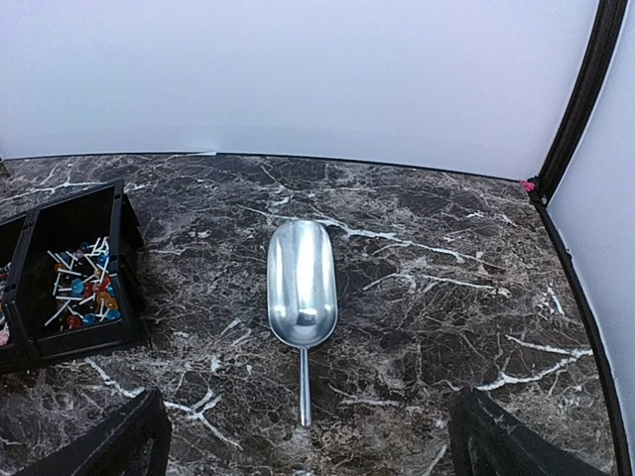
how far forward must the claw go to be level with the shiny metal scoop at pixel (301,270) Roughly 18.1 cm
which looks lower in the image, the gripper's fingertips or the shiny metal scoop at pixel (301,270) The gripper's fingertips
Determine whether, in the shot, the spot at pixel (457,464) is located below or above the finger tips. Below
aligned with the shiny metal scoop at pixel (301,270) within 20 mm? No
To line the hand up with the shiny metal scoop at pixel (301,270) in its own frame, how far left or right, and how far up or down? 0.7 cm to the left and 5.8 cm down
